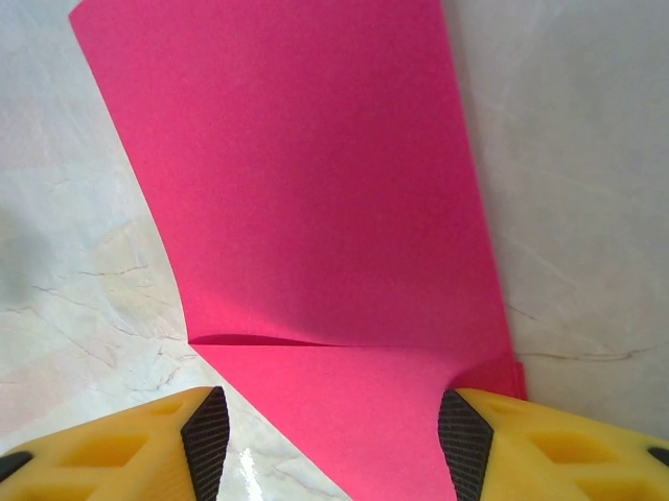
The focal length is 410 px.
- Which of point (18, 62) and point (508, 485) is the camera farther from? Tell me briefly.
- Of point (18, 62) and point (508, 485), the more remote from the camera is point (18, 62).
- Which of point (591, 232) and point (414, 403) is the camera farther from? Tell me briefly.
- Of point (591, 232) and point (414, 403), the more remote from the camera is point (414, 403).
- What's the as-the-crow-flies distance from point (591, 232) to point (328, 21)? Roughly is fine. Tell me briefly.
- The distance separating point (591, 232) and point (328, 21) is roughly 59 mm.
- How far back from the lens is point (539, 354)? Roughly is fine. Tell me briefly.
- Point (539, 354) lies at roughly 78 mm from the camera.
